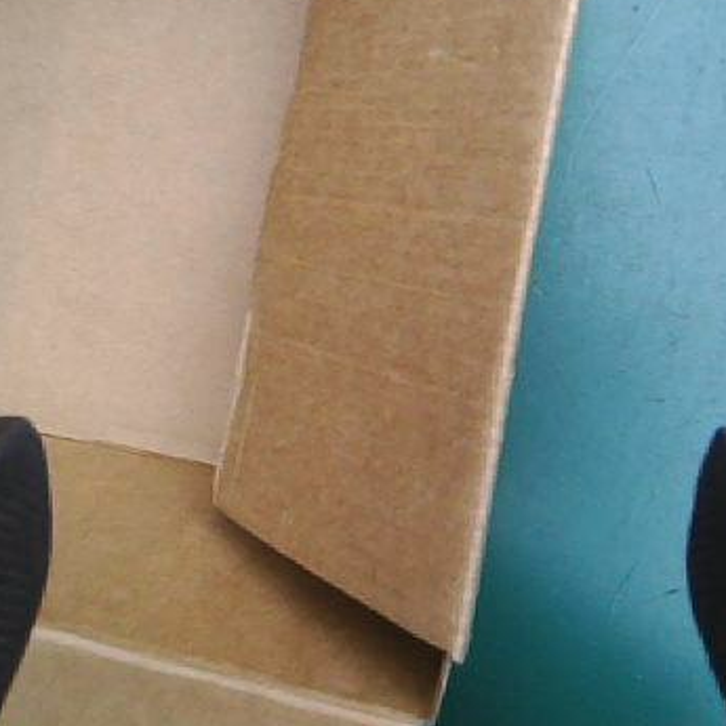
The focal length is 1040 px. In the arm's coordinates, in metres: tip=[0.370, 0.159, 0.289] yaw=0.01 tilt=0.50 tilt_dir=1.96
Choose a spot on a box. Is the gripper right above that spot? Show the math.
Box: at (196, 207)
Where the gripper would land: (452, 421)
Gap right in the image ≈ -0.093 m
Gap up in the image ≈ 0.057 m
Image right, in the arm's axes = (cos(yaw), sin(yaw)) = (cos(0.01), sin(0.01)) = (1.000, 0.010)
Image up, in the arm's axes = (-sin(yaw), cos(yaw)) = (-0.010, 1.000)
Move = gap right × image right + gap up × image up = -0.093 × (1.000, 0.010) + 0.057 × (-0.010, 1.000) = (-0.094, 0.056) m
Goal = tip + move = (0.370, 0.159) + (-0.094, 0.056) = (0.276, 0.215) m
Length of the move = √((-0.094)² + 0.056²) = 0.109 m
Lined up (within 0.02 m)? 0.109 ≥ 0.02, so no
